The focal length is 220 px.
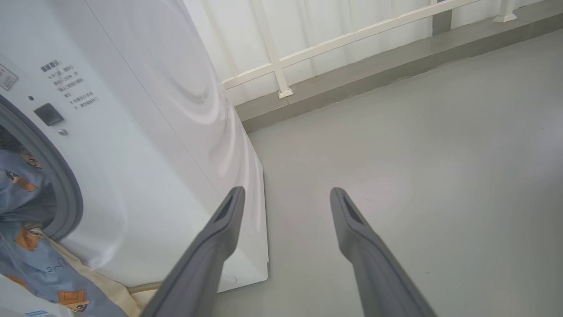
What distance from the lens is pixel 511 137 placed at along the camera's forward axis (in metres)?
0.574

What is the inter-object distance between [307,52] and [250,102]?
0.410 metres

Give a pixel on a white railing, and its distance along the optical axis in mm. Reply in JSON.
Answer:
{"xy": [272, 66], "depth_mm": 1090}

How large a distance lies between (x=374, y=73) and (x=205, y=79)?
852 millimetres

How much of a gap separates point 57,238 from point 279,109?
0.929m

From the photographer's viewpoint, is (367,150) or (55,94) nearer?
(55,94)

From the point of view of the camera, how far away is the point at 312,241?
0.548 metres

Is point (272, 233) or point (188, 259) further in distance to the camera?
point (272, 233)

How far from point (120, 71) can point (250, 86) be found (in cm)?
105.1

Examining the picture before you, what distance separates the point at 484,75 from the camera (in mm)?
833

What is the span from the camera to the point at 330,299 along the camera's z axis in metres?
0.435

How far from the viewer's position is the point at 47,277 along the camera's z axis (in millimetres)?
338

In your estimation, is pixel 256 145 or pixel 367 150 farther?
pixel 256 145

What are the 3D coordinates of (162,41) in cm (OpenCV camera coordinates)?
(-18.8, -21.3, 33.7)

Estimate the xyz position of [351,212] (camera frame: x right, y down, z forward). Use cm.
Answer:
(3.0, 1.6, 9.2)

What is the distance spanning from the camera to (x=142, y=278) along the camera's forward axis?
41.8 cm

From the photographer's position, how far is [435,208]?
50.1 cm

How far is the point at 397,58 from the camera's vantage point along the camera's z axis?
1.062m
